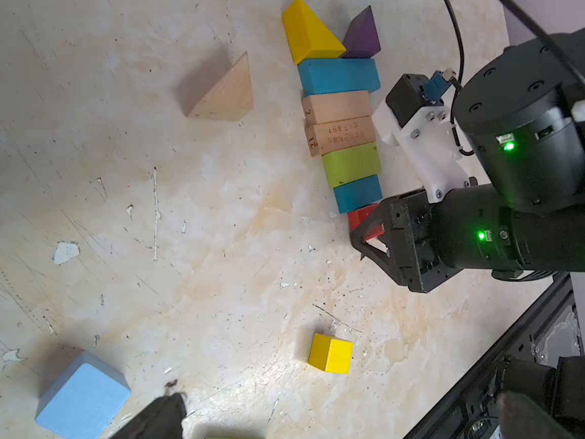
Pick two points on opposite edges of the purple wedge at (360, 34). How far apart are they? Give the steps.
Actual size ≈ 4.2 cm
Edges: (360, 12), (360, 58)
Size in the image = 58 − 12 = 46 px
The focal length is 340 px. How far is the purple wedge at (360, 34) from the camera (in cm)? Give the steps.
Distance = focal length × actual size ÷ size in the image = 340 × 4.2 ÷ 46 = 31.0 cm
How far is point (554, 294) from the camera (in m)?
0.622
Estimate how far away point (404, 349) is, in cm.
36.9
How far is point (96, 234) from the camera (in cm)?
20.6
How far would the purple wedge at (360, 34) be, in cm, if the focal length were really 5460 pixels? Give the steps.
Distance = focal length × actual size ÷ size in the image = 5460 × 4.2 ÷ 46 = 498.5 cm
